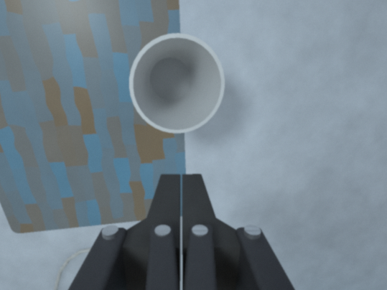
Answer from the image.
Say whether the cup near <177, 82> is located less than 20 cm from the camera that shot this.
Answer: No
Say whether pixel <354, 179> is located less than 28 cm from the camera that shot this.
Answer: No
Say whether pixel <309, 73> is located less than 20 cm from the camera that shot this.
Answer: No
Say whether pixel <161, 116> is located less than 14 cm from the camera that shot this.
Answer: No
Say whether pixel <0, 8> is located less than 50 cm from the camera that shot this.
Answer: Yes
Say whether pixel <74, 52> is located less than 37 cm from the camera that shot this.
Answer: Yes
